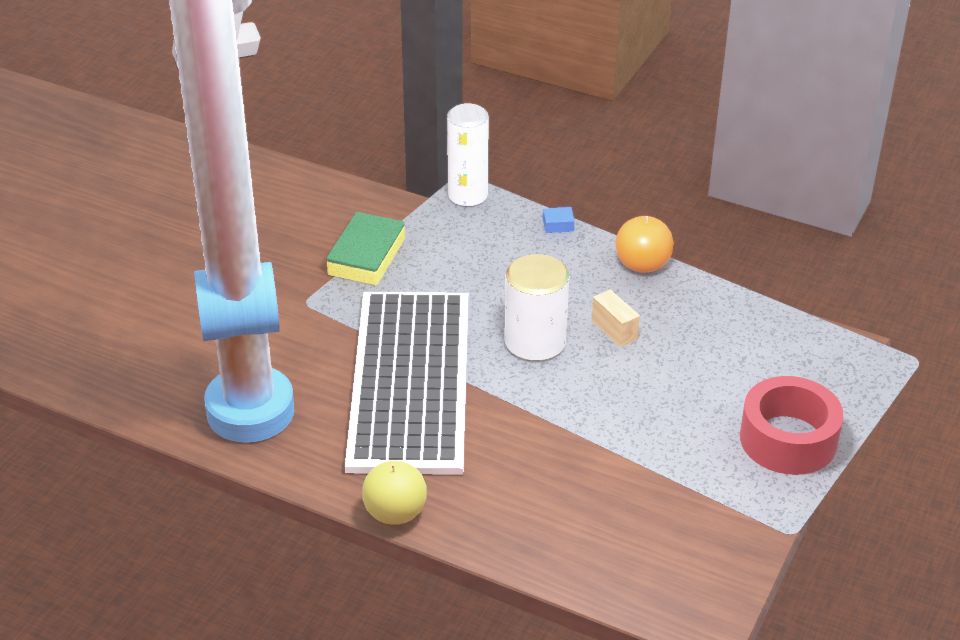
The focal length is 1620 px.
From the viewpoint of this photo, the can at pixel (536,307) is 1.87m away.
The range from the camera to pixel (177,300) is 2.01m.
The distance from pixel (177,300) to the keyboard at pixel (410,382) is 0.34m.
